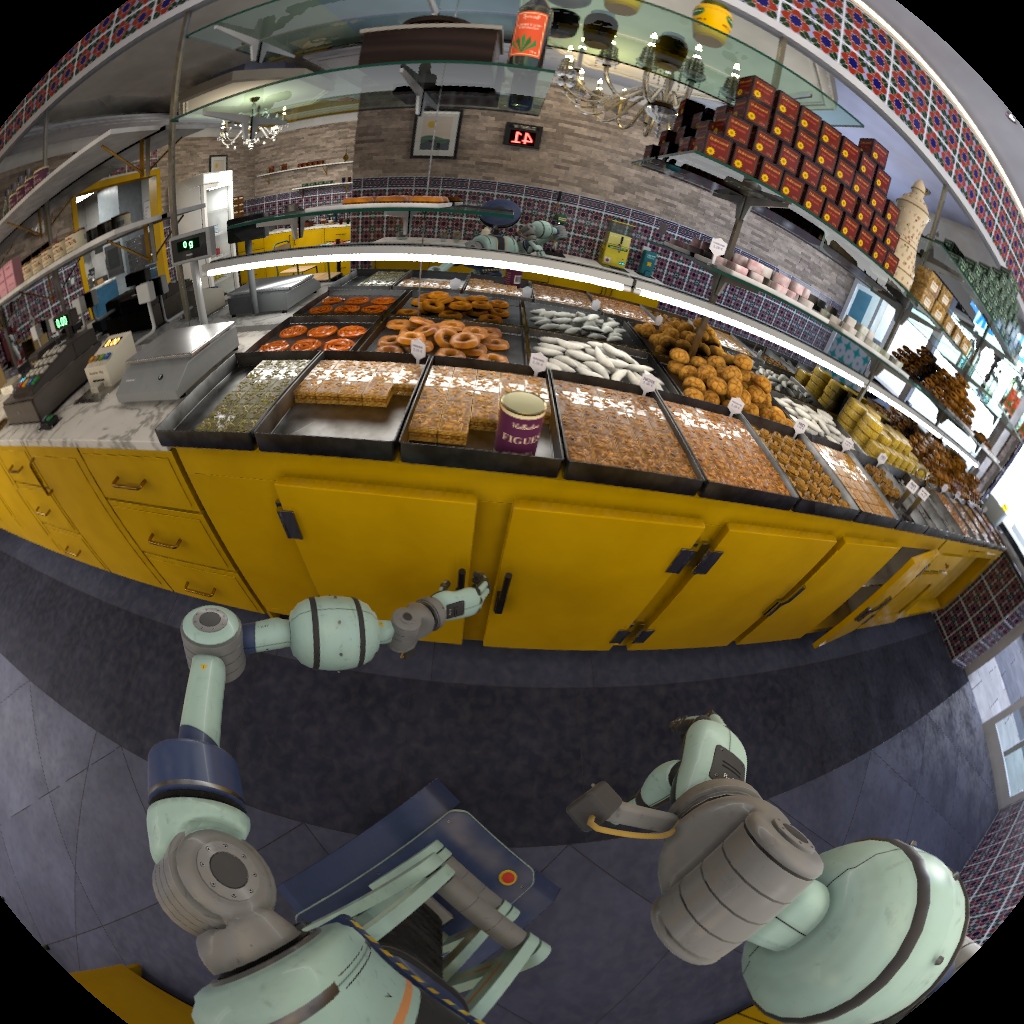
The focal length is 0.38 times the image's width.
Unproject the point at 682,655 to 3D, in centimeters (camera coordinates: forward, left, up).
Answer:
(144.9, -72.3, -60.8)

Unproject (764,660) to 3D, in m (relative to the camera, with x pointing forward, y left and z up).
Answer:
(1.457, -1.192, -0.701)

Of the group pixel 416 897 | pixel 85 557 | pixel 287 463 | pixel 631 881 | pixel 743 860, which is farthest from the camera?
pixel 85 557

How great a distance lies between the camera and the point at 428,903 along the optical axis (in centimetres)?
58.5

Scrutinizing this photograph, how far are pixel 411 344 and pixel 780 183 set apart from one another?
105.3cm

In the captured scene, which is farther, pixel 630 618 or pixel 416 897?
pixel 630 618

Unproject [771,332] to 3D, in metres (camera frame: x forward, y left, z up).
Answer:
(1.039, -0.912, 0.631)

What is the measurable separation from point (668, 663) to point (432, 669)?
3.088 ft

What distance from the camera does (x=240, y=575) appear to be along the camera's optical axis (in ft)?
3.332

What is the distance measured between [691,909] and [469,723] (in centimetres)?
123.3

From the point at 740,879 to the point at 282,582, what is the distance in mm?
1222

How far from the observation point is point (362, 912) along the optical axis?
1.250 ft

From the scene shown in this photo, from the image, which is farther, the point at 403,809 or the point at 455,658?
the point at 455,658

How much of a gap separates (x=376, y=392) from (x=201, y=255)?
0.819 metres

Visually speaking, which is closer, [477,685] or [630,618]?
[630,618]

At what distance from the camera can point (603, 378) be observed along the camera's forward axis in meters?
0.908

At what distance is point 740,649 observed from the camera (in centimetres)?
149.2

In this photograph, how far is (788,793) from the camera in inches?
39.39

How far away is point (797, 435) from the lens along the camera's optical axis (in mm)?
998

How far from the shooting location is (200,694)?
311 mm

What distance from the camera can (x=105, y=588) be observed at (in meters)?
1.109

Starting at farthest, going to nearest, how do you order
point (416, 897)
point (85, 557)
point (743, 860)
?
point (85, 557)
point (416, 897)
point (743, 860)

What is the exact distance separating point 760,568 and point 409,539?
93.4 centimetres
